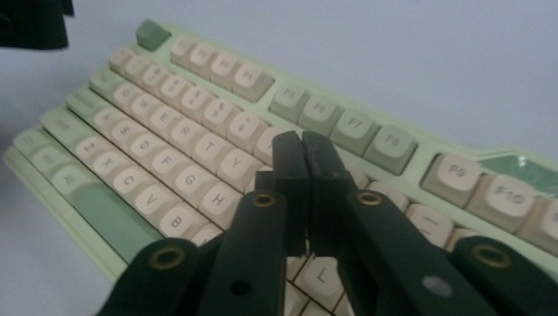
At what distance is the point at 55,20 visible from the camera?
5.23 inches

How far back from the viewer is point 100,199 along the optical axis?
0.472 feet

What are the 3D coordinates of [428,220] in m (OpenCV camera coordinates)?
(0.058, 0.024, 0.110)

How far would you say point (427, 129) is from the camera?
17.2 cm

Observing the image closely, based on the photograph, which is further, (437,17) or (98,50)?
(98,50)

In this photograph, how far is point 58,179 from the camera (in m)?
0.153

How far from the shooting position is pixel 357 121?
133 mm

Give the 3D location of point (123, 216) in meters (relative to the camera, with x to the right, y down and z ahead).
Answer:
(-0.075, 0.028, 0.138)

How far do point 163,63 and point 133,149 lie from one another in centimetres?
7.0

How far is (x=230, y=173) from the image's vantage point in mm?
138

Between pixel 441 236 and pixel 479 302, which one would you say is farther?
pixel 441 236

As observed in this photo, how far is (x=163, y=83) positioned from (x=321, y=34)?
130mm

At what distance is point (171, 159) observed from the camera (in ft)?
0.482

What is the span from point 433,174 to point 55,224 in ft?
0.682

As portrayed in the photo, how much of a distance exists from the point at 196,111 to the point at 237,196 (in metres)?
0.057

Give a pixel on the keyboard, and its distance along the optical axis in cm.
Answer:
[163, 173], 14.4 cm

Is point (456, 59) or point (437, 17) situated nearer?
point (456, 59)

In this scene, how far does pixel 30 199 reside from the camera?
183 mm
